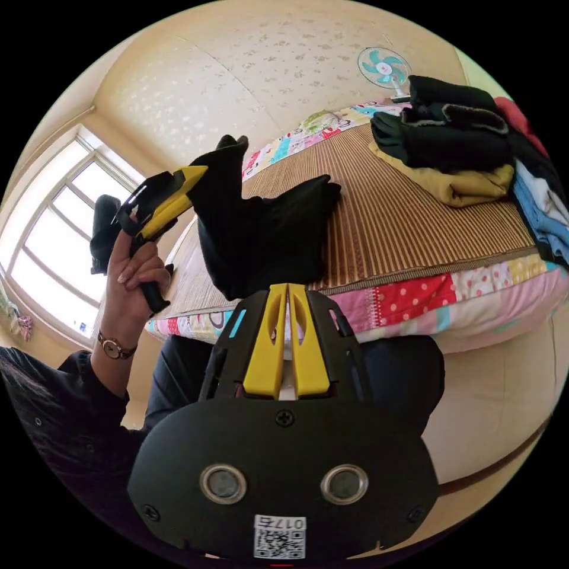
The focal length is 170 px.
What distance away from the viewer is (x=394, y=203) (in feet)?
0.738

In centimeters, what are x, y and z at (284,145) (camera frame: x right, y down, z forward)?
(0.3, -92.6, 83.4)

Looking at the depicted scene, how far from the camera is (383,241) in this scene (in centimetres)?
20.8

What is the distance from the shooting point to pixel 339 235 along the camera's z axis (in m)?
0.258

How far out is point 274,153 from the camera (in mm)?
832

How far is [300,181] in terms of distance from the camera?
432 millimetres

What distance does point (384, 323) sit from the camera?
18.5 centimetres

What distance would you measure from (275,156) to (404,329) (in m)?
1.023

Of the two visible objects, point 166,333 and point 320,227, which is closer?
point 320,227

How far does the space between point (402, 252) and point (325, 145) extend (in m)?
0.618

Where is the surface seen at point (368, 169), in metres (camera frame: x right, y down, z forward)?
(0.201, -0.285, 0.302)

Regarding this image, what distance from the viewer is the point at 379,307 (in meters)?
0.188

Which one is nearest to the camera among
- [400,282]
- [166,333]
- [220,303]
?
[400,282]

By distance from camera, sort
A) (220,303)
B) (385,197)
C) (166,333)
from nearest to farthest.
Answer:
(385,197) < (220,303) < (166,333)

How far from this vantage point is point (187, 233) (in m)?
0.948

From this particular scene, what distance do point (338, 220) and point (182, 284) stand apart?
56.3 cm

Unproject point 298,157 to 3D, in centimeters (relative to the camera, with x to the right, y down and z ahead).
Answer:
(6.2, -55.9, 57.2)

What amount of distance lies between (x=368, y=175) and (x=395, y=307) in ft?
1.002

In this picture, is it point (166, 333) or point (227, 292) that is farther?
point (166, 333)

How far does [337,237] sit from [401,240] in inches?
3.98

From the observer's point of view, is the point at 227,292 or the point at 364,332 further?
the point at 227,292

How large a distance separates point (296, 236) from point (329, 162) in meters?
0.347

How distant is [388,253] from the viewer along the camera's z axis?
195mm
